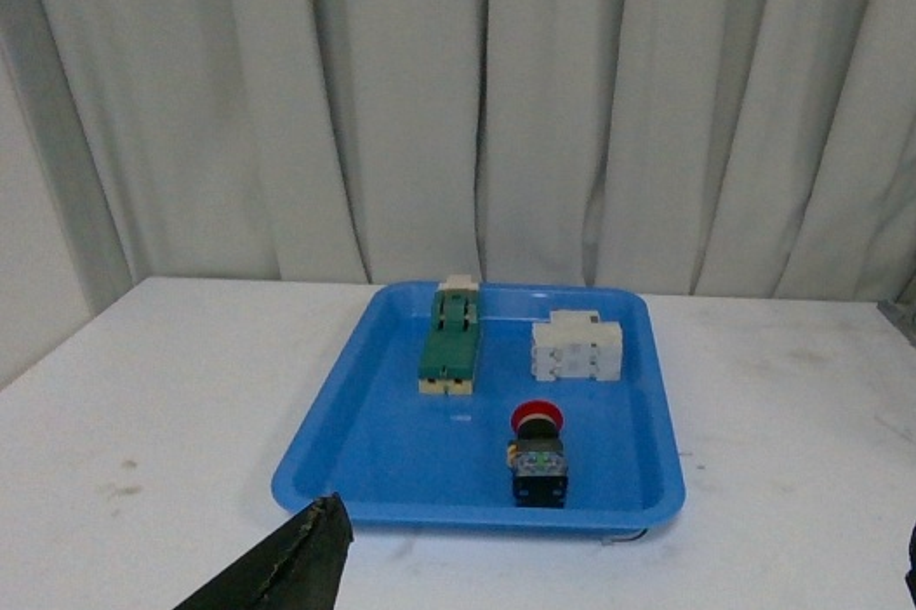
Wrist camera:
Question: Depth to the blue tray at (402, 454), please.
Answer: 506 mm

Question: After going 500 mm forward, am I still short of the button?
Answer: nope

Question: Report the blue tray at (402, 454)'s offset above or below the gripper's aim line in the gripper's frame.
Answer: 245 mm down

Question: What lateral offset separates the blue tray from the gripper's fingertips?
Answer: 120 mm to the left

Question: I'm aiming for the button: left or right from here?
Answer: left

